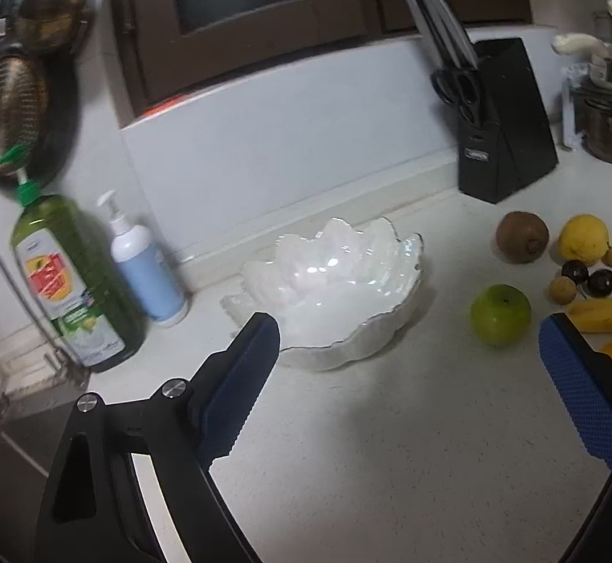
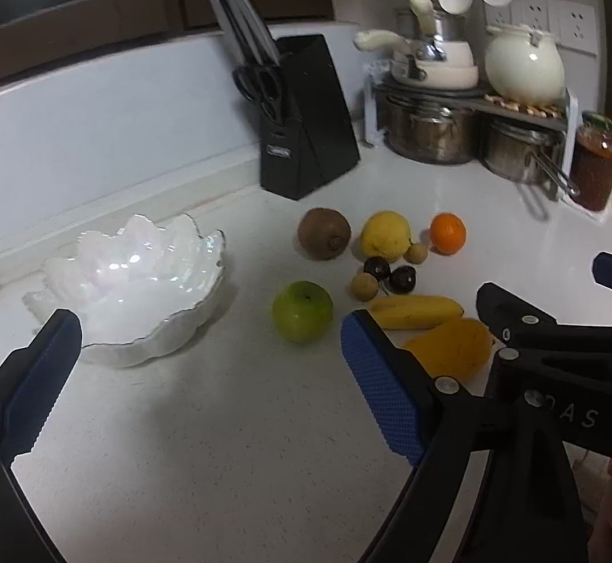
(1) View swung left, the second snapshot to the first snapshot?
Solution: yes
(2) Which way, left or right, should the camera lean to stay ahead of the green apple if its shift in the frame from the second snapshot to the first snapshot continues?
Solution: right
